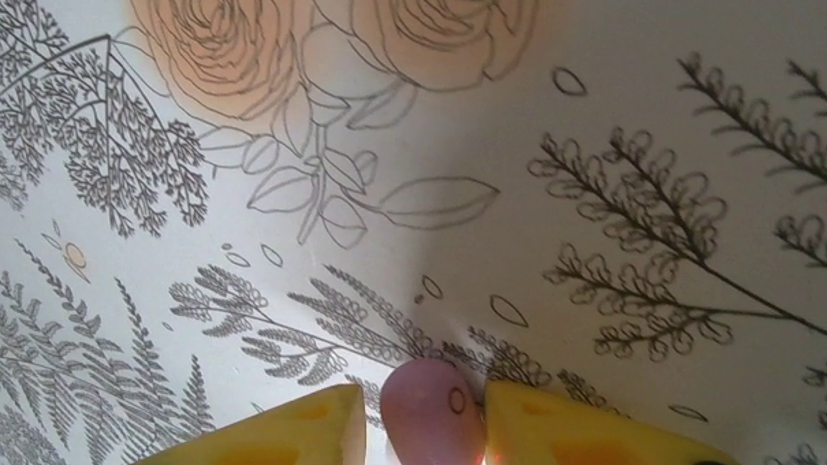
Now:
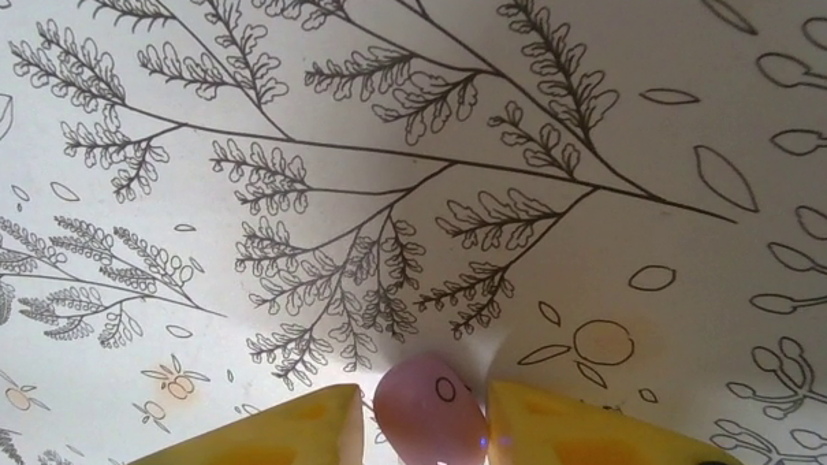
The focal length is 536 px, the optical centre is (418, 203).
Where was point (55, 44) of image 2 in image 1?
[628, 160]
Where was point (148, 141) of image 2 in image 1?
[706, 312]
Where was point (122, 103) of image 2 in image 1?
[697, 259]
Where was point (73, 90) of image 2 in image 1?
[616, 219]
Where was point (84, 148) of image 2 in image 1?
[581, 281]
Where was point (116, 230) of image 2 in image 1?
[563, 373]
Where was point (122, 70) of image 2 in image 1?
[731, 226]
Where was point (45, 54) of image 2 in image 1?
[600, 165]
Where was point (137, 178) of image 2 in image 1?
[649, 340]
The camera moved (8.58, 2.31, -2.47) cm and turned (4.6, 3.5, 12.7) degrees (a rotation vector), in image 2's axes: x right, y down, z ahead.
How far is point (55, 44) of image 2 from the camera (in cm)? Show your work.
In image 1: (628, 160)
Lens distortion: small
With the camera's turn undone = (628, 160) rotated by (-4.6, -3.5, -12.7) degrees = (581, 163)
Parallax in x = 581 - 55 = 526 px
Pixels from centre = 581 - 418 = 163 px
Depth = (focal length * move right - pixels from centre * move ahead) / parallax = (536 * 8.58 - 163 * (-2.47)) / 526 = (4598.88 - (-402.61)) / 526 = 5001.49 / 526 = 9.5 cm
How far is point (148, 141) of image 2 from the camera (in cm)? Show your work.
In image 1: (706, 312)
Lens distortion: small
With the camera's turn undone = (706, 312) rotated by (-4.6, -3.5, -12.7) degrees = (690, 291)
Parallax in x = 690 - 148 = 542 px
Pixels from centre = 690 - 418 = 272 px
Depth = (focal length * move right - pixels from centre * move ahead) / parallax = (536 * 8.58 - 272 * (-2.47)) / 542 = (4598.88 - (-671.84)) / 542 = 5270.72 / 542 = 9.7 cm
